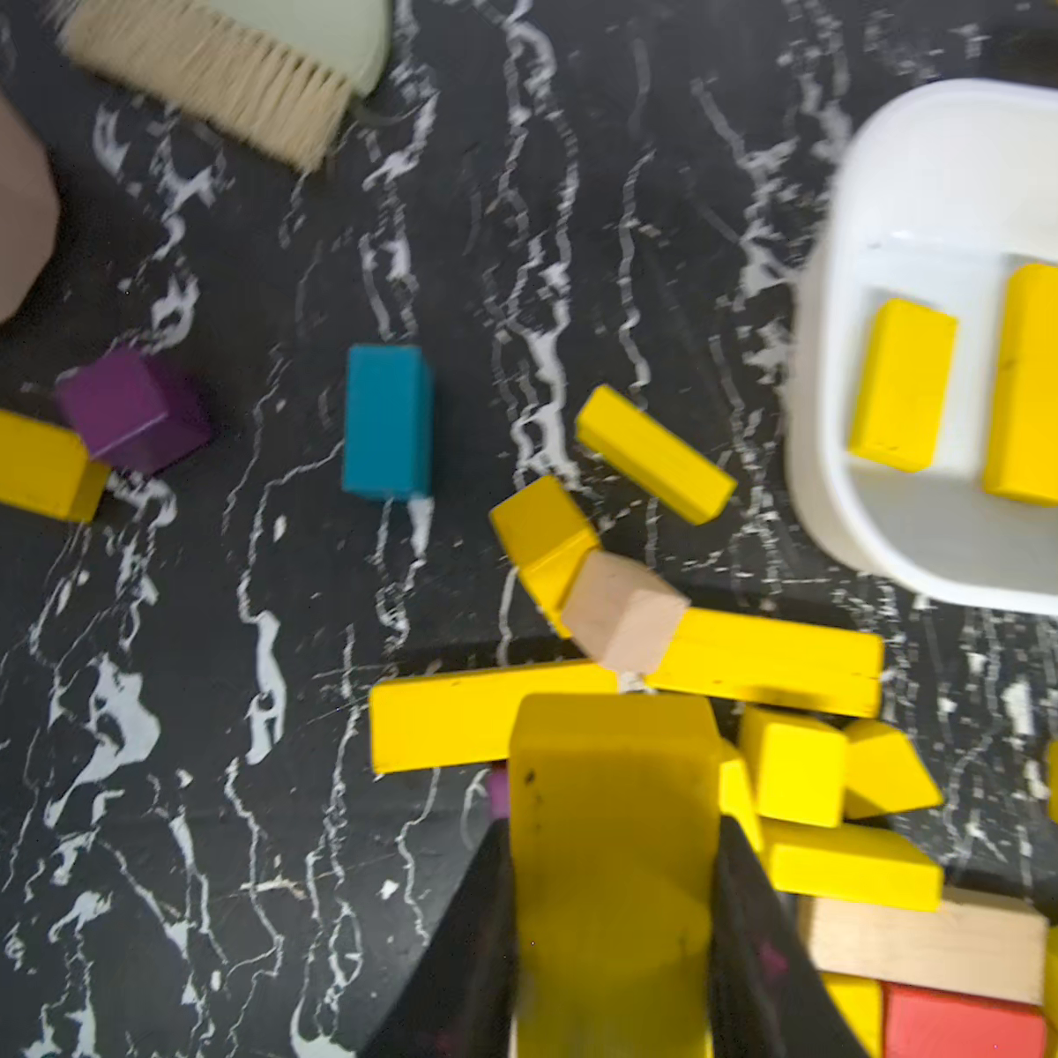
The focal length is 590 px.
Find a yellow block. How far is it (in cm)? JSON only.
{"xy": [611, 916], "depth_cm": 8.0}
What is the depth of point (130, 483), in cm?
22.9
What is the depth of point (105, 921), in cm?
21.3
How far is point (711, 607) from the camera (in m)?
0.24
